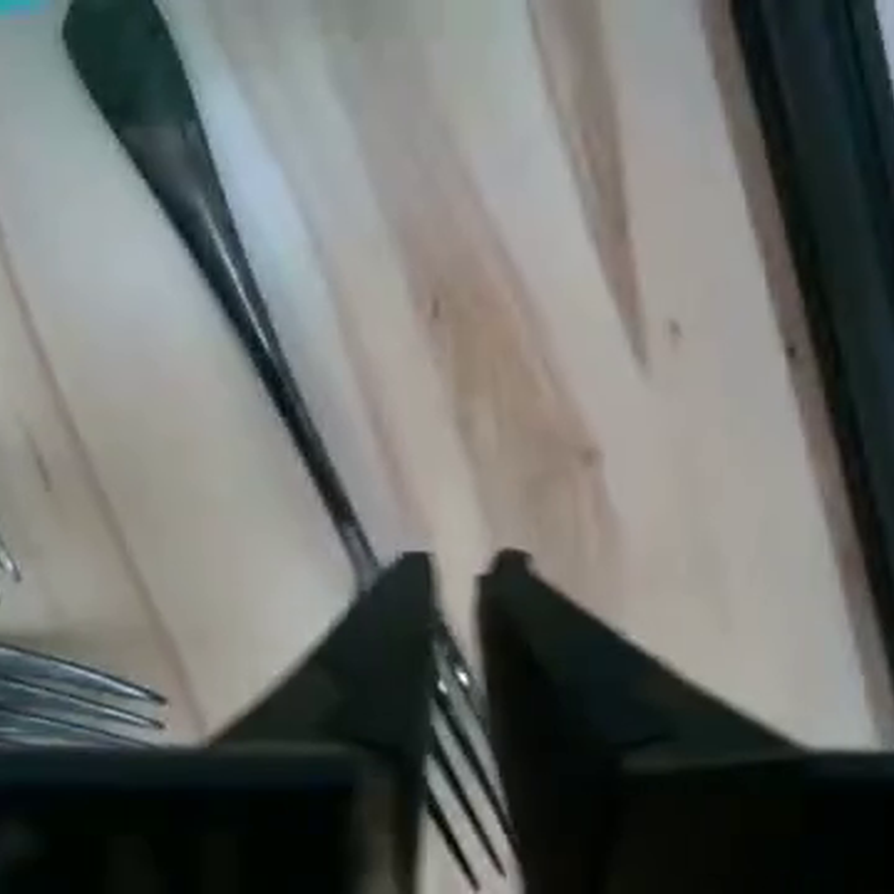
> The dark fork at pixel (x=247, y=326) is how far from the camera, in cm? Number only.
17.5
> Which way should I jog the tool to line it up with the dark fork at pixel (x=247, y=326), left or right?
left
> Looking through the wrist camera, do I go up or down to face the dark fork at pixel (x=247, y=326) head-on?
up
